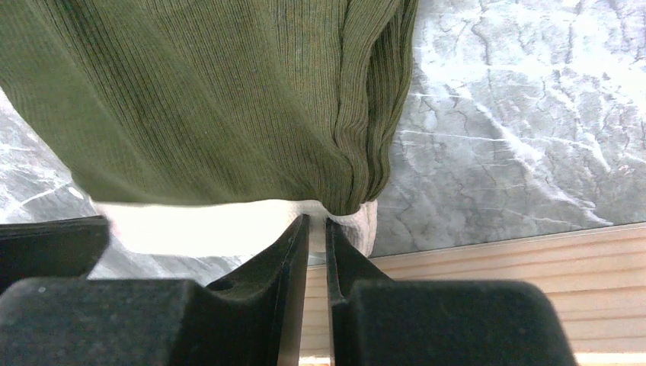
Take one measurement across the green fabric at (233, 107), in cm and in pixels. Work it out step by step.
Real span ≈ 14.3 cm
Edge pixels: (15, 107), (401, 107)
Span in the image = 401 - 15 = 386 px
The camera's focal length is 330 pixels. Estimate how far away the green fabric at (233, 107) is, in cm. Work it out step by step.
Distance from the camera = focal length · real span / span in the image = 330 · 14.3 / 386 = 12.2 cm
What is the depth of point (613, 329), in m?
0.103
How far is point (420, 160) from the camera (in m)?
0.127
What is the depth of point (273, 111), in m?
0.120
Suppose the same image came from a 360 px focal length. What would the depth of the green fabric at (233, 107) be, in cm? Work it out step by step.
Distance from the camera = focal length · real span / span in the image = 360 · 14.3 / 386 = 13.3 cm
